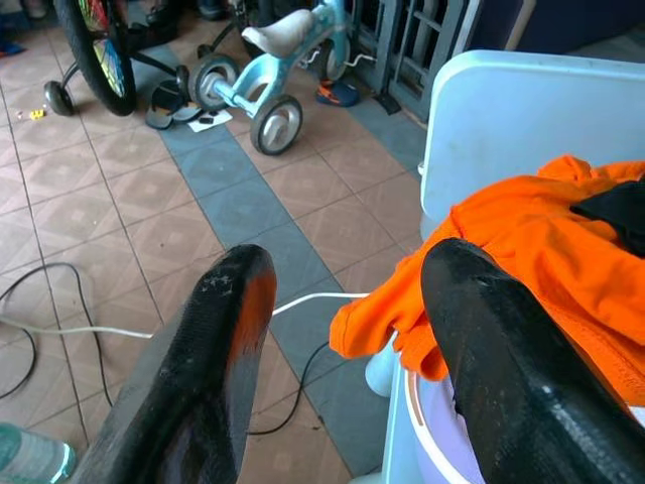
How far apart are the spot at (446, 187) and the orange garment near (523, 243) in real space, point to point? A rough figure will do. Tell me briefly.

Straight line: 20cm.

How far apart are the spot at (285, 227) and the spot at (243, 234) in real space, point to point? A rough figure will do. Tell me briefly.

Straight line: 11cm.

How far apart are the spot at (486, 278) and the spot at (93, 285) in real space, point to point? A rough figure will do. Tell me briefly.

Straight line: 103cm.

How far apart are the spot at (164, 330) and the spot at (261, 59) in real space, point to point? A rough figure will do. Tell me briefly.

Straight line: 119cm.

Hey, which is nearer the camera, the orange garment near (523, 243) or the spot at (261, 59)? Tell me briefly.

Closer: the orange garment near (523, 243)

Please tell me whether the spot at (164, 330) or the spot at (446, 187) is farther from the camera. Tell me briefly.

The spot at (446, 187) is farther.

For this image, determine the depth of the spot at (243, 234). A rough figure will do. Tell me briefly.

It's roughly 101cm from the lens.

